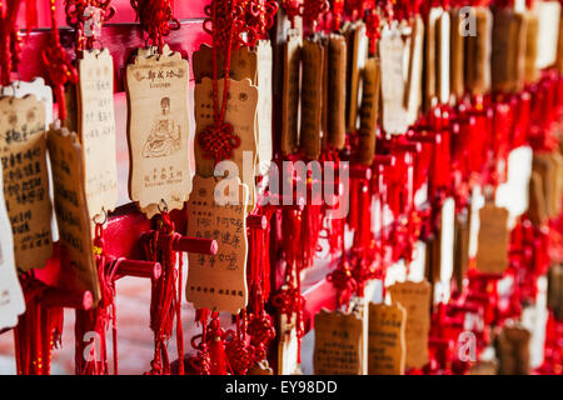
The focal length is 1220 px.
Query: What's the straight distance from the hanging wooden tablet at <98, 130> over to the carved wooden tag at <73, 210>? (Unit: inches) No need to be exact. Digits only.
Result: 3
Query: What's the straight distance from the surface at <377, 34> over to the surface at <23, 135>? (Unit: inches) No need to be exact. Digits only.
Result: 20
Query: Please verify whether the lens is less than 72 inches from the hanging wooden tablet at <98, 130>. True or false?
Result: true
Query: What's the camera's distance to the surface at <23, 135>? (Unit: inches) No need to be exact. Digits only.
Result: 32
Query: Is the carved wooden tag at <73, 210> in front of the surface at <377, 34>, as seen from the camera? True or false?
Result: true
Query: How much distance separates the camera from the surface at <148, 58>? (Unit: inches) No need to be exact. Digits only.
Result: 36
Query: Let me know the depth of the surface at <124, 30>. (Unit: inches) No need to be exact. Digits only.
Result: 37
